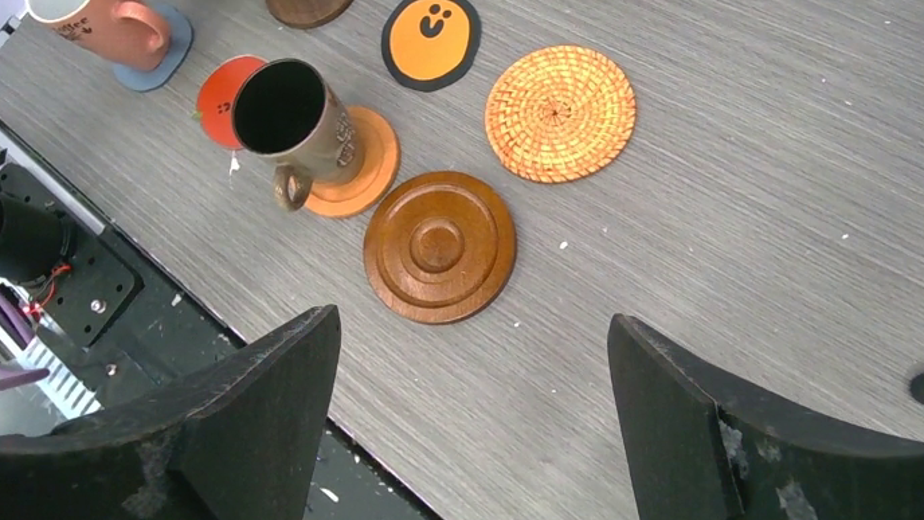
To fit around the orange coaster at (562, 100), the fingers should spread 10.4 cm.
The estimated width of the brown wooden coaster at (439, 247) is 10.8 cm.
